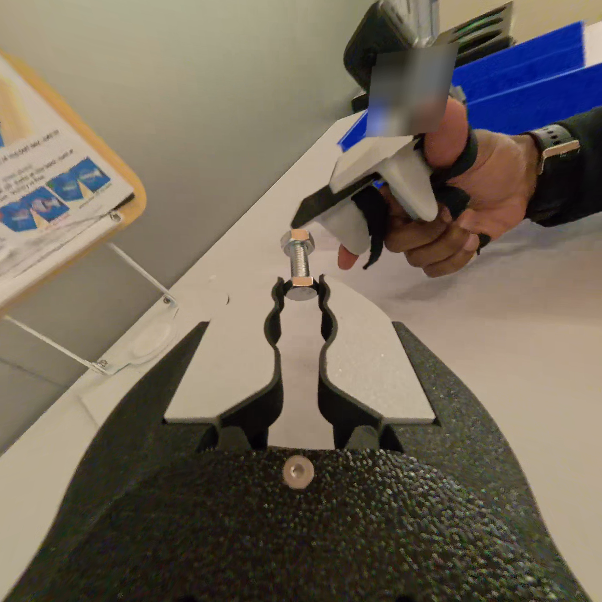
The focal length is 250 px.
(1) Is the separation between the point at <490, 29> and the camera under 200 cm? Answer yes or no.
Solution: yes
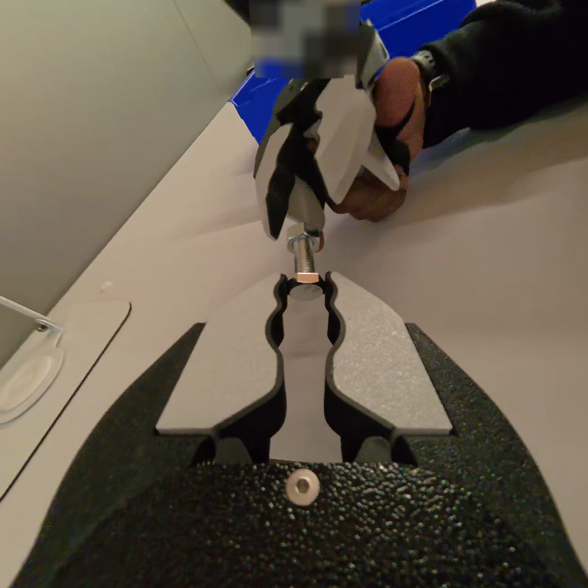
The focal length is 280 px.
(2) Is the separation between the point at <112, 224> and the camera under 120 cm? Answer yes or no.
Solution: yes
